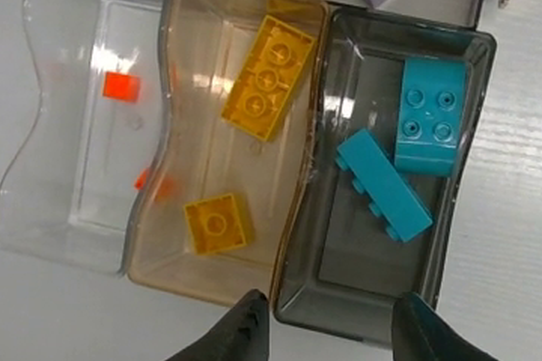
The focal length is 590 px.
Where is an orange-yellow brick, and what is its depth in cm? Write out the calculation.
Position in the image: (261, 95)
Endpoints: (243, 67), (292, 90)
Size in the image = √((292 - 243)² + (90 - 67)²) = 54 px
Real size ≈ 3.0 cm
Depth = focal length · real size / size in the image = 590 · 3.0 / 54 = 32.8 cm
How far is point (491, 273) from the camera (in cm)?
34.6
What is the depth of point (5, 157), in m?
0.381
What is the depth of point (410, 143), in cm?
30.5
